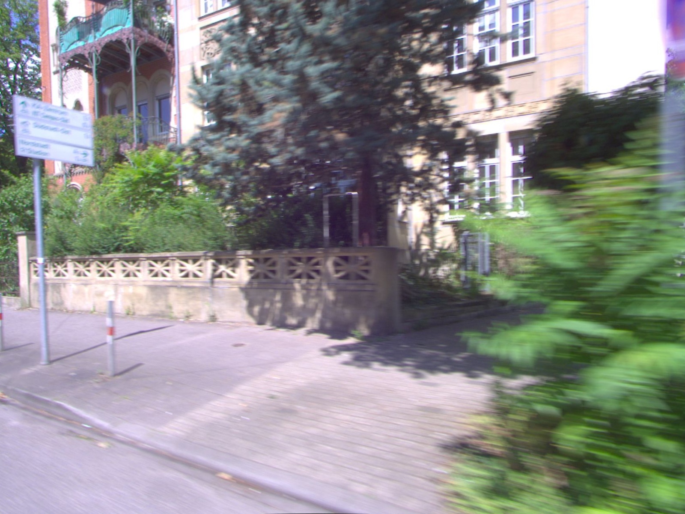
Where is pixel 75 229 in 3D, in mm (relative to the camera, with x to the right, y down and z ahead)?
(-6989, -683, 10570)

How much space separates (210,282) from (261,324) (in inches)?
57.8

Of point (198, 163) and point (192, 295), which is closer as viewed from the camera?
point (198, 163)

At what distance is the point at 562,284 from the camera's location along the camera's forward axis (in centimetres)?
260

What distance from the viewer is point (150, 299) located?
30.0 feet

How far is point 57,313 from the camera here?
9.79 meters

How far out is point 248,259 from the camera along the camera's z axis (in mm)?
8027

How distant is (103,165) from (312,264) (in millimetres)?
12147

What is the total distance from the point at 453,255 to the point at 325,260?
5977 mm

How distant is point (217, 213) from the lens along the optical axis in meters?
9.39

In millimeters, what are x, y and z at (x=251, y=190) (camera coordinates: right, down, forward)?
(-1883, -1310, 8563)

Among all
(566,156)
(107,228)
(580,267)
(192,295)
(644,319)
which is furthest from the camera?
(107,228)

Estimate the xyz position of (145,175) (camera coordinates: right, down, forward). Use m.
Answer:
(-5.27, -2.09, 10.94)

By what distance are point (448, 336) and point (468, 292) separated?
2246 mm

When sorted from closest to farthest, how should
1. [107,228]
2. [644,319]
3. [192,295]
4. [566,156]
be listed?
1. [644,319]
2. [566,156]
3. [192,295]
4. [107,228]

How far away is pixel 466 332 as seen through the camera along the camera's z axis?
7042 mm

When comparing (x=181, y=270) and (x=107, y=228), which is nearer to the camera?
(x=181, y=270)

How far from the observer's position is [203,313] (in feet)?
27.8

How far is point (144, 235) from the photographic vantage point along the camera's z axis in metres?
9.45

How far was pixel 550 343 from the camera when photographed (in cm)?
625

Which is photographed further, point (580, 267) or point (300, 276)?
point (300, 276)

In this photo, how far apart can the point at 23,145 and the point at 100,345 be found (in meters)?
3.03

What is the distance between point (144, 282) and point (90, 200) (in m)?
8.40
